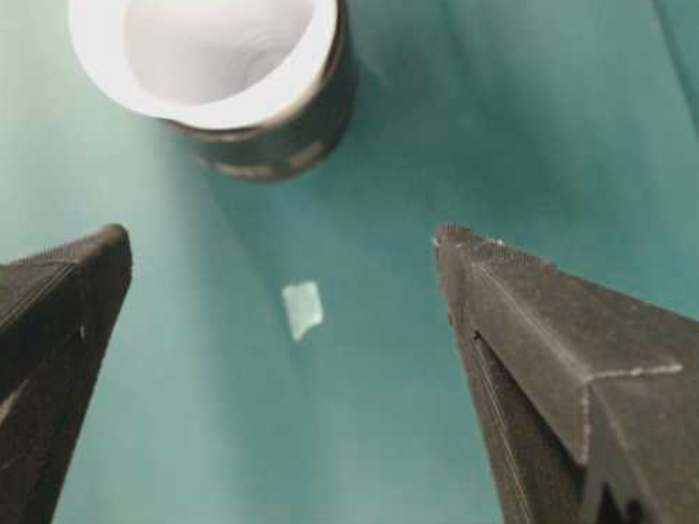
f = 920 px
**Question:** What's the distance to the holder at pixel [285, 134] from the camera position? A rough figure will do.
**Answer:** It's roughly 12 inches from the lens.

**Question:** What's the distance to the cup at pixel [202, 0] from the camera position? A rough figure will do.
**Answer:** It's roughly 12 inches from the lens.

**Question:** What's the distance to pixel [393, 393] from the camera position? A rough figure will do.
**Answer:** It's roughly 13 inches from the lens.

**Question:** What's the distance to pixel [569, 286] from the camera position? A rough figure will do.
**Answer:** It's roughly 4 inches from the lens.

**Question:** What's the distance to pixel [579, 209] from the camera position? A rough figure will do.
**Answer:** It's roughly 13 inches from the lens.

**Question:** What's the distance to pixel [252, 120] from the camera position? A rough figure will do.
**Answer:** It's roughly 11 inches from the lens.

